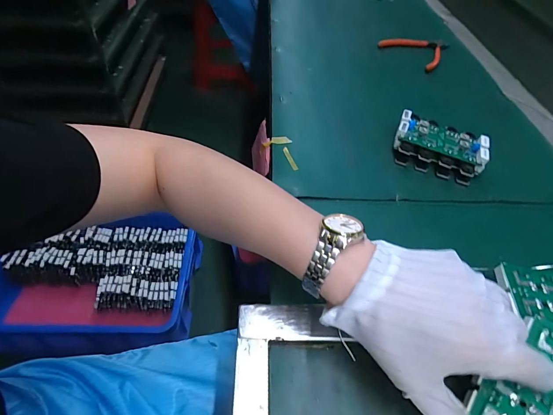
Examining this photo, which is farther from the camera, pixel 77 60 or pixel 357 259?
pixel 77 60

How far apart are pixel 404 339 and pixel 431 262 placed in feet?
0.18

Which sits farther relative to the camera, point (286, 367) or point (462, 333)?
point (286, 367)

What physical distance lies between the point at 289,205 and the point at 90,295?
1013 mm

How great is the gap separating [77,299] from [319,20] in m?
1.05

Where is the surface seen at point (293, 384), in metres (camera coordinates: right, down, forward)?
(0.013, 0.131, 0.244)

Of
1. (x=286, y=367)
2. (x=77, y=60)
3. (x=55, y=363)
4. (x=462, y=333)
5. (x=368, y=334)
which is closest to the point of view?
(x=462, y=333)

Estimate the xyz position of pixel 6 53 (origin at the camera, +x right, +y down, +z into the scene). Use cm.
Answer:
(-100.5, -57.3, 122.6)

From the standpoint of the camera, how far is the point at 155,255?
3.408 feet

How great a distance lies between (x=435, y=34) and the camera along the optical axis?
2.256 ft

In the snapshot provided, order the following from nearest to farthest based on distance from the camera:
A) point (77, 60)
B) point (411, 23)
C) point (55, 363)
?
1. point (55, 363)
2. point (411, 23)
3. point (77, 60)

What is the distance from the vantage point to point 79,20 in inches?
41.84

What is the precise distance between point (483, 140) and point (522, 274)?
0.631 feet

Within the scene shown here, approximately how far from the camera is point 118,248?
105.2cm

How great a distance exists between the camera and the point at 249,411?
226 millimetres

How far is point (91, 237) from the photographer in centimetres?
106.7

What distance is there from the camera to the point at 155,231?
43.20 inches

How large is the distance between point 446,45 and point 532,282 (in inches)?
22.67

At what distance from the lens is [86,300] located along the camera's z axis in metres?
1.03

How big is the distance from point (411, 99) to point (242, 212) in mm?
500

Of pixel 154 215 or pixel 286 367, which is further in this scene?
pixel 154 215

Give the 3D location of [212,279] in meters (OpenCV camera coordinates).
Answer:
(-0.235, 0.266, 1.220)

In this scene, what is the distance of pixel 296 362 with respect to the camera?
0.25m
